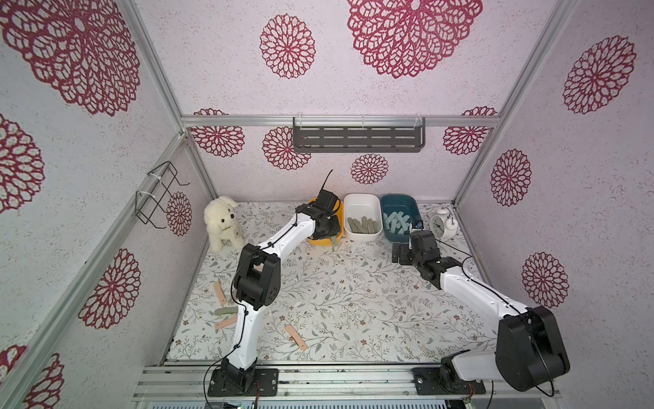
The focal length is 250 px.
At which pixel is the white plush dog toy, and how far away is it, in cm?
(223, 229), 96.6 cm
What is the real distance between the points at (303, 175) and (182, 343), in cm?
79.3
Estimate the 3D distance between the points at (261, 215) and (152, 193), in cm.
48.1
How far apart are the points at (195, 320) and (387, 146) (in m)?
0.93
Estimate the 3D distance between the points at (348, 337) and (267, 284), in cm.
42.7
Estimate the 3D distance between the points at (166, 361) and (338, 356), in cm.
55.7
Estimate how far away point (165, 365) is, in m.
0.82
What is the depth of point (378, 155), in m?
1.09
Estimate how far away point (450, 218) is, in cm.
100.0
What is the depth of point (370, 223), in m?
1.15
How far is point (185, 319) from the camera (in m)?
0.88
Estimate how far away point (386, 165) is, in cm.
113.5
